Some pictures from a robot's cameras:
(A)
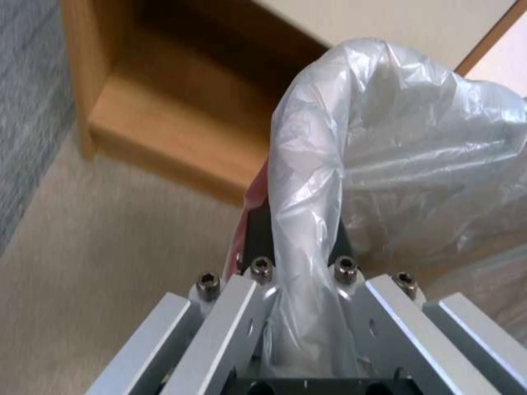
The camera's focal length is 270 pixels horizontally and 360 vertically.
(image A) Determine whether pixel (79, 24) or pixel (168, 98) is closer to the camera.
pixel (79, 24)
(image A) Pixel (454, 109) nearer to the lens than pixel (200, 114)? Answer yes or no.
yes
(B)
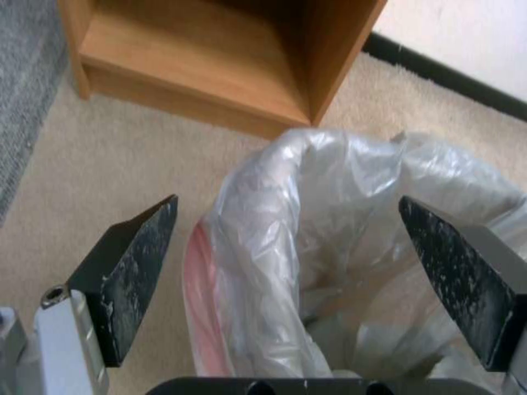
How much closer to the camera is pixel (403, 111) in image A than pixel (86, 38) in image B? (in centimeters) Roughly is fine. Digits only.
26
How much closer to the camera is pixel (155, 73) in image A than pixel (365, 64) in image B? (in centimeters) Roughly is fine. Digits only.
35
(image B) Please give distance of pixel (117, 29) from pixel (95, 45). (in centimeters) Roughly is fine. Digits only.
4
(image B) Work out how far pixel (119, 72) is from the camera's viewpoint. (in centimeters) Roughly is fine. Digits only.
40
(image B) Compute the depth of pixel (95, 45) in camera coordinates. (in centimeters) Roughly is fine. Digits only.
39
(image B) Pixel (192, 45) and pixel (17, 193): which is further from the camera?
pixel (192, 45)
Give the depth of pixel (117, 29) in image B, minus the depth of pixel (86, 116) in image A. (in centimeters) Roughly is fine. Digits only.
7
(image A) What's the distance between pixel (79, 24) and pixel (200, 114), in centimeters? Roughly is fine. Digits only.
19
